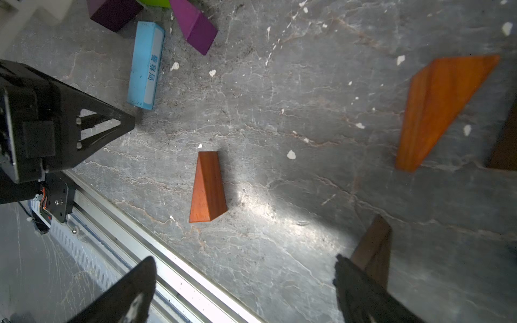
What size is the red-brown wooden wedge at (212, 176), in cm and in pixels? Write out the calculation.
Actual size ~ 6.4 cm
Edges: (207, 221), (216, 151)
Apparent size = sqrt((216 - 207)**2 + (221 - 151)**2) = 71 px
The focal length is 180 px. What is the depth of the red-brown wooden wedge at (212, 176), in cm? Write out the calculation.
Distance = focal length * actual size / apparent size = 180 * 6.4 / 71 = 16.2 cm
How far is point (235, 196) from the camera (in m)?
0.182
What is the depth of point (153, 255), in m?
0.233
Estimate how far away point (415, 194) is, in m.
0.127
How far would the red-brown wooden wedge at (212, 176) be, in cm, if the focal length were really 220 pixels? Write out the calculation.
Distance = focal length * actual size / apparent size = 220 * 6.4 / 71 = 19.8 cm
